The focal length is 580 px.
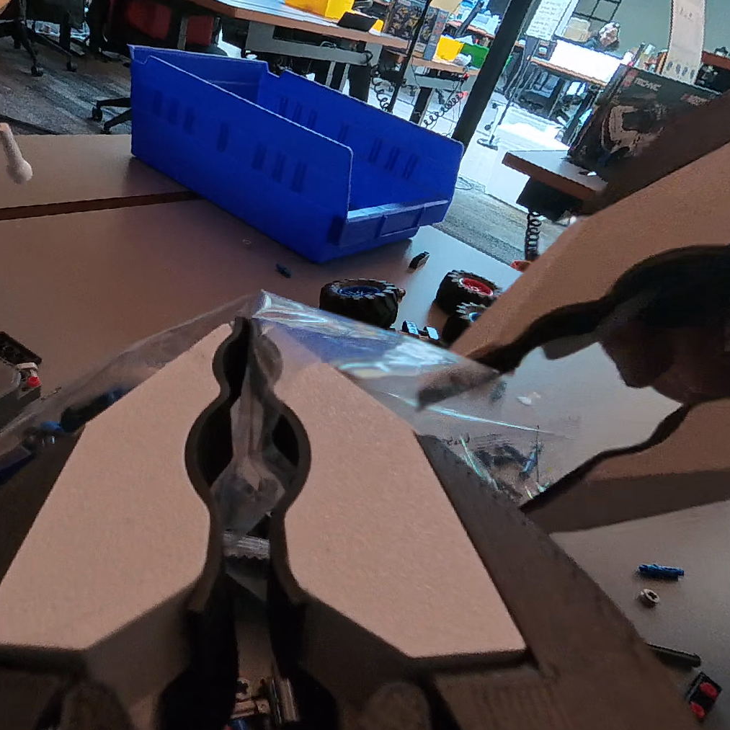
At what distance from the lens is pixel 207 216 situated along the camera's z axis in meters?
0.527

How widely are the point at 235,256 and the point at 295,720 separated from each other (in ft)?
1.201

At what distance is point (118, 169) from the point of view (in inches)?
21.62

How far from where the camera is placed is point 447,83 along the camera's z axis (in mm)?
3576

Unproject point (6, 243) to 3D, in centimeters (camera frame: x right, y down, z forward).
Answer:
(-25.5, -8.7, 36.7)

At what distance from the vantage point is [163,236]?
46.2 centimetres

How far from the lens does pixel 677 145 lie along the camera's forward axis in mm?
172

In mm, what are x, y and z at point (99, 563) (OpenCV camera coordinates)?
(-34, 25, 67)

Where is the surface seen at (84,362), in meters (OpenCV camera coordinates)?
(-0.160, -0.002, 0.300)

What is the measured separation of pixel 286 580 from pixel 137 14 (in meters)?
3.088

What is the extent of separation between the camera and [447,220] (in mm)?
3489

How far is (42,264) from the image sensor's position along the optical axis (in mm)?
363

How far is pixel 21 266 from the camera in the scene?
352 millimetres

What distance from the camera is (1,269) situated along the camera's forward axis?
34.2 centimetres
